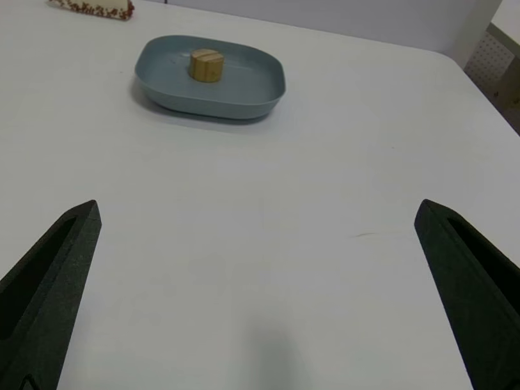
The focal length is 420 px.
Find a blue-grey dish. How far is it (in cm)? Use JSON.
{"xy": [213, 103], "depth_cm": 33.6}
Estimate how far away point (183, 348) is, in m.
0.201
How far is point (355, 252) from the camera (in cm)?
26.5
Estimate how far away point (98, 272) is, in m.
0.226
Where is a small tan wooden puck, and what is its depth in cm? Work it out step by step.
Location: (204, 60)
Endpoints: (204, 82), (208, 49)
Size in pixels = √((208 - 204)² + (82 - 49)²) = 33 px
Actual size ≈ 3.2 cm
Depth = focal length × actual size / size in pixels = 420 × 3.2 / 33 = 40.7 cm
